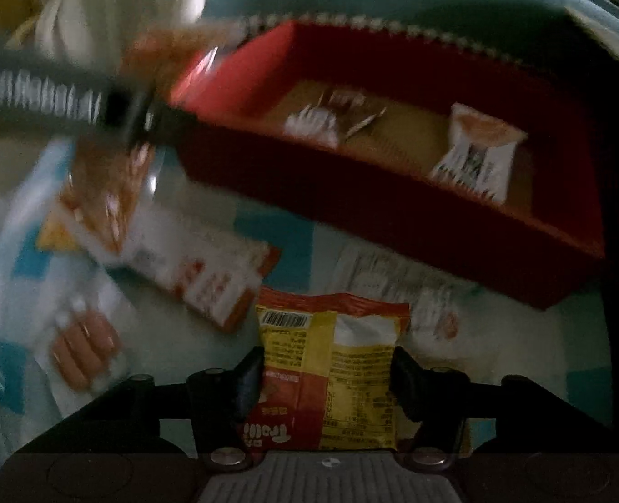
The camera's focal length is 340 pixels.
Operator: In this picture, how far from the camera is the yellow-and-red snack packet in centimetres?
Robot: Approximately 12.8 centimetres.
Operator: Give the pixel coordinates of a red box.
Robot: [377, 188]
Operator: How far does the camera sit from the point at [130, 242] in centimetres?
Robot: Approximately 20.4 centimetres.
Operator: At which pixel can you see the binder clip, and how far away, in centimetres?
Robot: Can't see any binder clip.
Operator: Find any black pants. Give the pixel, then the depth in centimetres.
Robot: Not in this picture.
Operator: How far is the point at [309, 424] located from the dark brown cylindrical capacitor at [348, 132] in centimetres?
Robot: No dark brown cylindrical capacitor in view.
